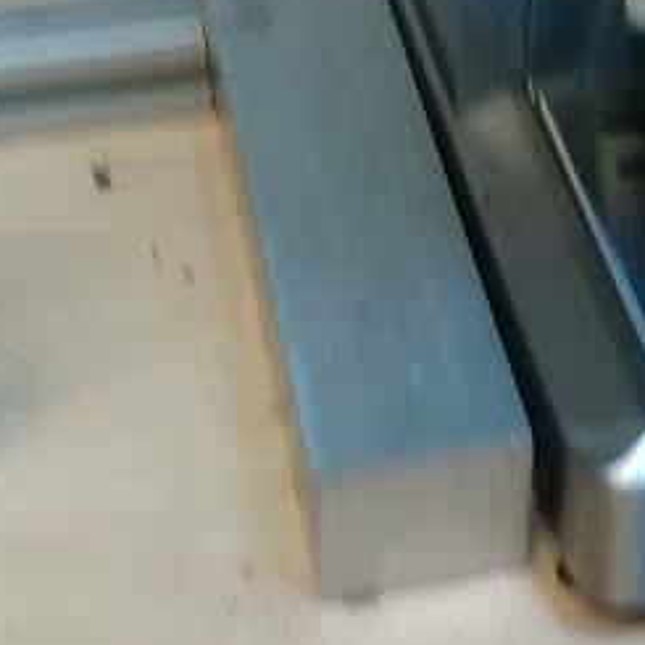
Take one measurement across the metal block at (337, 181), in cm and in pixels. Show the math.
True size ≈ 5.0 cm
Edge pixels: (248, 200), (441, 161)
Size in pixels = √((441 - 248)² + (200 - 161)²) = 197 px
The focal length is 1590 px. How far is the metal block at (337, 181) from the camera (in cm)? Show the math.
Depth = focal length · true size / size in pixels = 1590 · 5.0 / 197 = 40.4 cm
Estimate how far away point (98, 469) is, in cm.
40.5
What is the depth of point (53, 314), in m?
0.44
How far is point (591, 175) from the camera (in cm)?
39.4
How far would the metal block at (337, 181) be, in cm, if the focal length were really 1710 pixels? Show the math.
Depth = focal length · true size / size in pixels = 1710 · 5.0 / 197 = 43.4 cm
